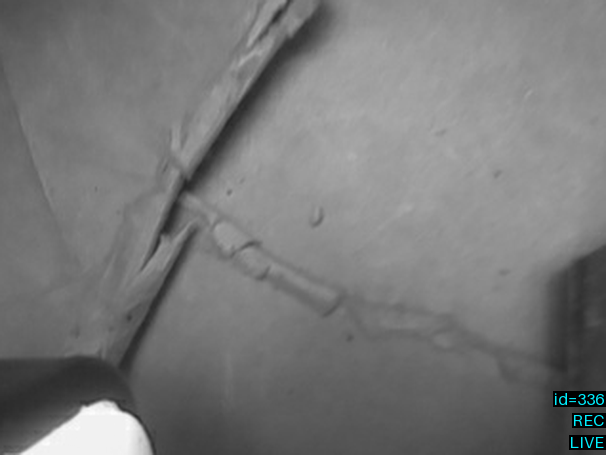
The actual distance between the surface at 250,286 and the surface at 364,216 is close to 2.0 centimeters.
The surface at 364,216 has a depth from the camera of 9.4 centimeters.
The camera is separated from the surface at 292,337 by 9.5 centimeters.
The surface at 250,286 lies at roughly 9.6 centimeters from the camera.
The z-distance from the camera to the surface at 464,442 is 9.1 centimeters.
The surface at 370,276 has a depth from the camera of 9.4 centimeters.
